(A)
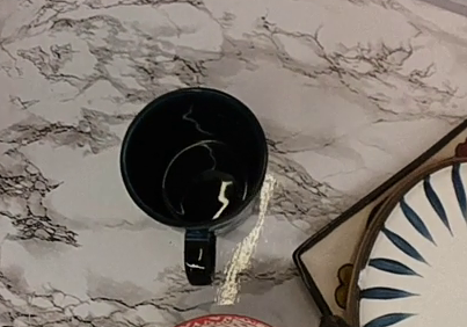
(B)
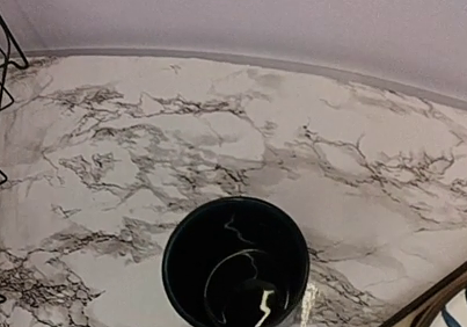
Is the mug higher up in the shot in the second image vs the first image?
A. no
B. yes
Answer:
A
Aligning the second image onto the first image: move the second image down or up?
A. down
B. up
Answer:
B
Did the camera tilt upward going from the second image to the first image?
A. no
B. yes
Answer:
A
